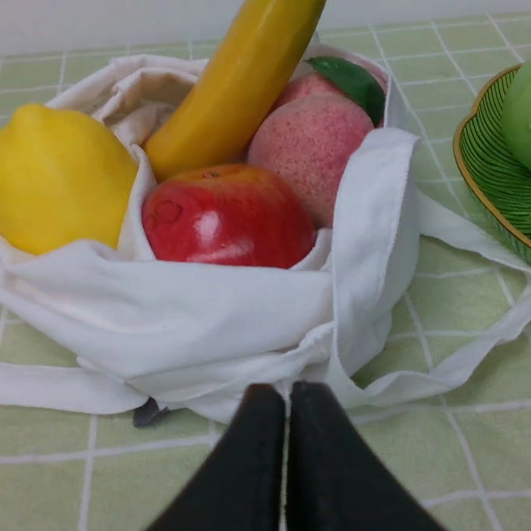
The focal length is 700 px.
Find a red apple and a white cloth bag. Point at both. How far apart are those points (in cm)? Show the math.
Red apple: at (227, 217), depth ≈ 25.2 cm
White cloth bag: at (207, 321), depth ≈ 23.8 cm
Gap in the image plane ≈ 3.7 cm
Depth gap = 25.2 − 23.8 = 1.4 cm
Total distance = √(gap in the image plane² + depth gap²) = √(3.7² + 1.4²) = 4.0 cm
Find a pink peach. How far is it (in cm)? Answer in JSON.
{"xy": [307, 139], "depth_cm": 29.3}
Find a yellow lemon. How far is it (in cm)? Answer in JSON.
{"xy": [55, 176], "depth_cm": 27.1}
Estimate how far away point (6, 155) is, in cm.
27.6
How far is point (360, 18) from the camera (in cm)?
55.2
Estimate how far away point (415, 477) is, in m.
0.259
